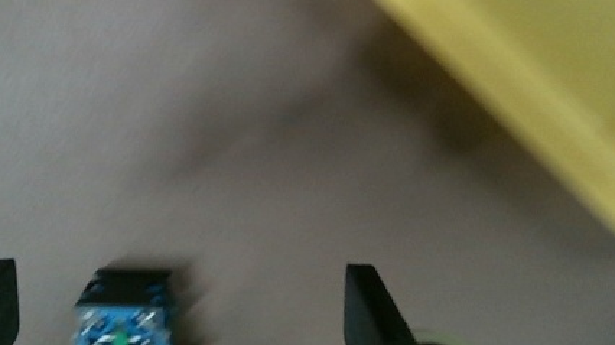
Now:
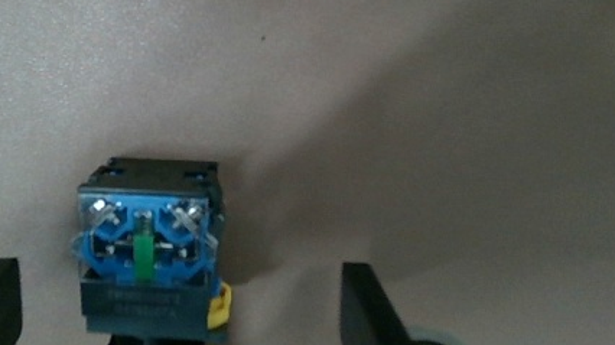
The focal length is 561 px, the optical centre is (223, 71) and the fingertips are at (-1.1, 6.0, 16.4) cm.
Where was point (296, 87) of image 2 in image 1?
[221, 216]
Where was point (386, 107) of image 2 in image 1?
[284, 222]
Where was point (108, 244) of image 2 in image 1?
[96, 341]
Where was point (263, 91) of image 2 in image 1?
[199, 221]
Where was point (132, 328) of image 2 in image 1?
out of view
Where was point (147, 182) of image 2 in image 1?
[121, 296]
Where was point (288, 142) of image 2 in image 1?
[218, 253]
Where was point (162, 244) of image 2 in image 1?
[132, 338]
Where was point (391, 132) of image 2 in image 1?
[290, 241]
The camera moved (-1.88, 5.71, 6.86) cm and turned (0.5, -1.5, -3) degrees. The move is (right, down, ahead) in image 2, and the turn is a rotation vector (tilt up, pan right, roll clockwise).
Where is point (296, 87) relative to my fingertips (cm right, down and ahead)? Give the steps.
Same point in image 1: (221, 216)
Lens distortion: small
Without the rotation = (221, 216) rotated by (-0.5, 1.5, 3) degrees = (228, 221)
Shift in y = 221 - 87 = 134 px
Pixels from centre = 221 - 71 = 150 px
Depth = (focal length · move down - pixels from centre · move ahead) / shift = (561 · 5.71 - 150 · 6.86) / 134 = (3203.31 - 1029) / 134 = 2174.31 / 134 = 16.2 cm
Right of the camera = (x - centre x) · depth / focal length = (296 - 223) · 16.2 / 561 = 2.1 cm
Down from the camera = (y - centre y) · depth / focal length = (87 - 71) · 16.2 / 561 = 0.5 cm
From the fingertips = (right, down, depth) - fingertips = (2.1, 0.5, 16.2) - (-1.1, 6.0, 16.4) = (3.2, -5.5, -0.2) cm
Would closing now pinch that exact spot? no
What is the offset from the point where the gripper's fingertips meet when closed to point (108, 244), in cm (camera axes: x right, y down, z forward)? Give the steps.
Same point in image 1: (96, 341)
Lens distortion: small
Without the rotation = (96, 341) rotated by (-0.5, 1.5, 3) degrees = (97, 339)
Shift in y = 339 - 244 = 95 px
Pixels from centre = 339 - 71 = 268 px
Depth = (focal length · move down - pixels from centre · move ahead) / shift = (561 · 5.71 - 268 · 6.86) / 95 = (3203.31 - 1838.48) / 95 = 1364.83 / 95 = 14.4 cm
Right of the camera = (x - centre x) · depth / focal length = (108 - 223) · 14.4 / 561 = -3.0 cm
Down from the camera = (y - centre y) · depth / focal length = (244 - 71) · 14.4 / 561 = 4.4 cm
From the fingertips = (right, down, depth) - fingertips = (-3.0, 4.4, 14.4) - (-1.1, 6.0, 16.4) = (-1.9, -1.6, -2.0) cm
Would closing now pinch that exact spot? maybe
